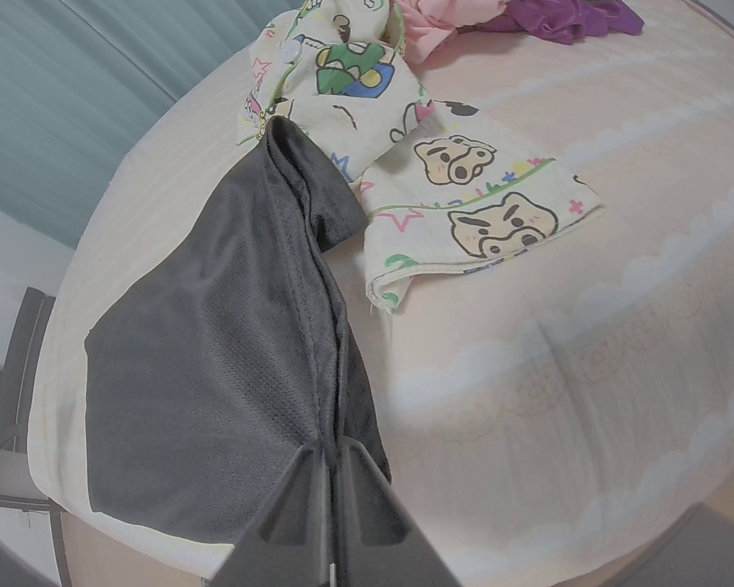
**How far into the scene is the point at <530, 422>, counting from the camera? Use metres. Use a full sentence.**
From the lens, the point at <530, 422> is about 0.088 meters away.

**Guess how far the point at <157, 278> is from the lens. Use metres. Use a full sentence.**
The picture puts the point at <157, 278> at a depth of 0.183 meters.

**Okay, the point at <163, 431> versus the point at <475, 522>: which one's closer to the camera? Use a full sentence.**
In the comparison between the point at <163, 431> and the point at <475, 522>, the closer to the camera is the point at <475, 522>.

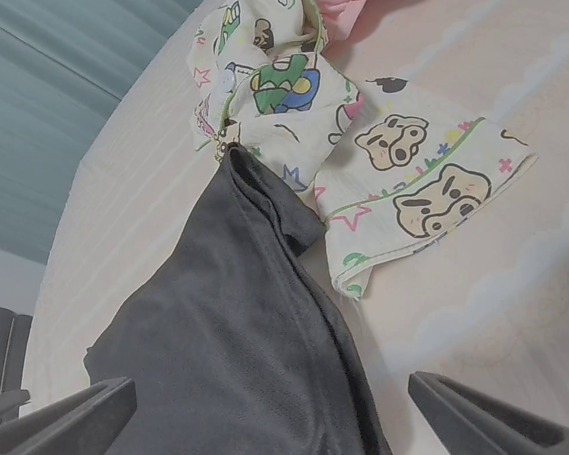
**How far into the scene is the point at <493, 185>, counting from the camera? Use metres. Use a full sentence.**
From the lens, the point at <493, 185> is about 0.132 meters away.

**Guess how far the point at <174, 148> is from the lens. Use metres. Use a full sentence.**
The picture puts the point at <174, 148> at a depth of 0.430 meters.

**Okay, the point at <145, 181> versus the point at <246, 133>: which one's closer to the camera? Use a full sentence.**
In the comparison between the point at <145, 181> and the point at <246, 133>, the closer to the camera is the point at <246, 133>.

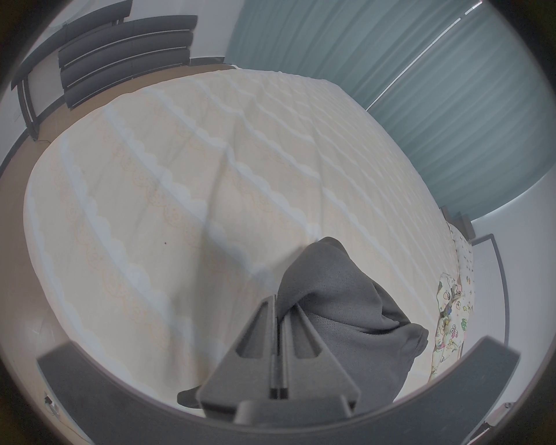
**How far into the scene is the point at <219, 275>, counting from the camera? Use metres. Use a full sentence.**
From the lens, the point at <219, 275> is about 0.118 meters away.

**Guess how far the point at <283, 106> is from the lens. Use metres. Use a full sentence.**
The picture puts the point at <283, 106> at a depth of 0.278 meters.

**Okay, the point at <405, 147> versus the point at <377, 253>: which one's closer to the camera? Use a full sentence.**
In the comparison between the point at <405, 147> and the point at <377, 253>, the closer to the camera is the point at <377, 253>.

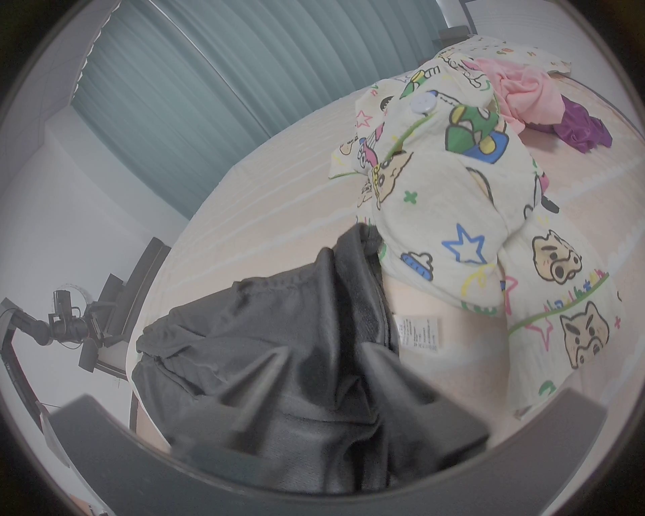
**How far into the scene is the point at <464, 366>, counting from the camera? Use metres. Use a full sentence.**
From the lens, the point at <464, 366> is about 0.069 meters away.

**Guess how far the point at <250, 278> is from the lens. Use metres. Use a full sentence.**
The picture puts the point at <250, 278> at a depth of 0.204 meters.

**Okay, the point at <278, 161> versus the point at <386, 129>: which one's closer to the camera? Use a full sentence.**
In the comparison between the point at <278, 161> and the point at <386, 129>, the closer to the camera is the point at <386, 129>.

